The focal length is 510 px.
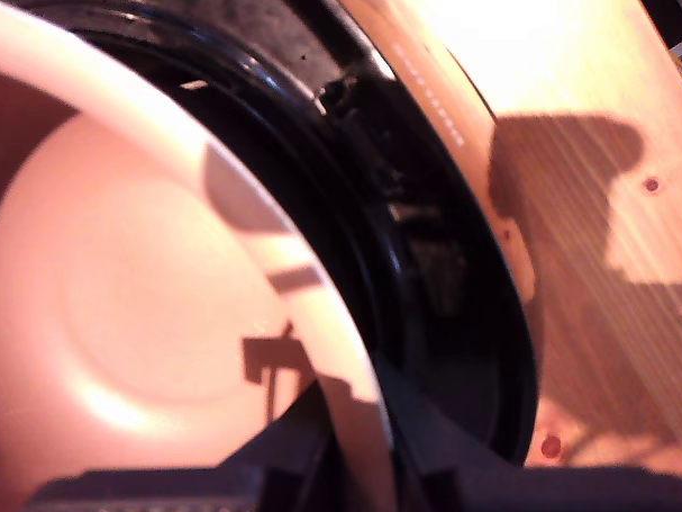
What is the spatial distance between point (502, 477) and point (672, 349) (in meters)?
0.275

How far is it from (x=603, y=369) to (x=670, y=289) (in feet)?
0.187

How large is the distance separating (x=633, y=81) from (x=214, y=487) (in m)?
0.258

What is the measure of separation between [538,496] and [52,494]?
53 millimetres

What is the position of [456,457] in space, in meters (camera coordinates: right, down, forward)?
(0.018, 0.032, 0.081)

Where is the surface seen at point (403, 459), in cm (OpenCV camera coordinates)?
(1.0, 3.4, 8.6)

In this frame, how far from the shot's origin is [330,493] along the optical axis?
9.6 cm

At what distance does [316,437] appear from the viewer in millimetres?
89

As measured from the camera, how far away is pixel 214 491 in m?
0.056

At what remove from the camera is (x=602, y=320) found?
11.01 inches

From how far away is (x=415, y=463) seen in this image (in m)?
0.081

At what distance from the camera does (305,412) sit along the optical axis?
0.324 feet

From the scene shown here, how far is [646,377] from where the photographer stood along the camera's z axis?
0.286 metres

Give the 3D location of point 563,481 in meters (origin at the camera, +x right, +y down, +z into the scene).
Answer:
(0.024, 0.024, 0.056)

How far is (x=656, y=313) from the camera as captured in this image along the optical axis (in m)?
0.272

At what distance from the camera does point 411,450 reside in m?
0.084

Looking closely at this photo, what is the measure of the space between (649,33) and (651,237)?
9.8cm
